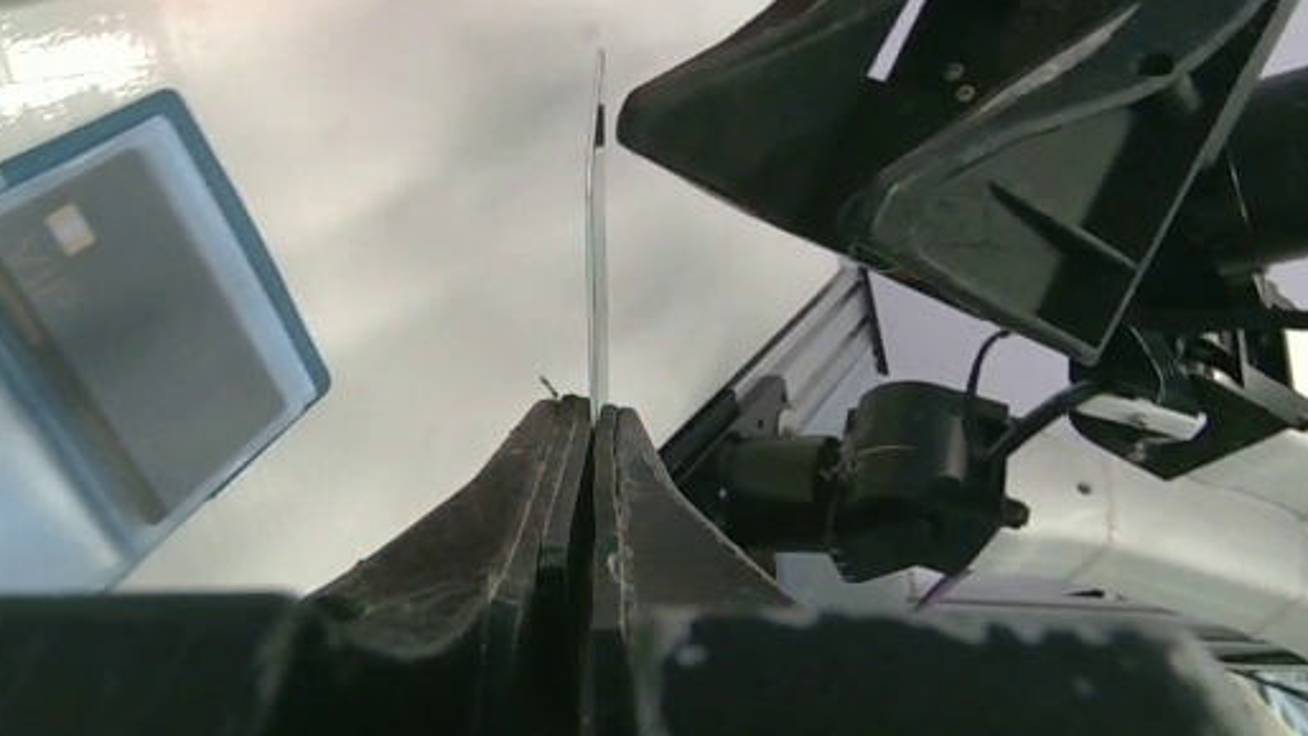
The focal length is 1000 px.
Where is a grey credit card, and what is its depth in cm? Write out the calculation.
Position in the image: (95, 273)
Endpoints: (39, 194), (230, 464)
Apparent span = √((230 − 39)² + (464 − 194)²) = 331 px
Real span ≈ 8.6 cm
Depth = focal length × real span ÷ apparent span = 1000 × 8.6 ÷ 331 = 26.0 cm
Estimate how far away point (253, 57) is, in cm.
30.7
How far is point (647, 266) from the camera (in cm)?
50.5
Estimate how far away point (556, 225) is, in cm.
44.0
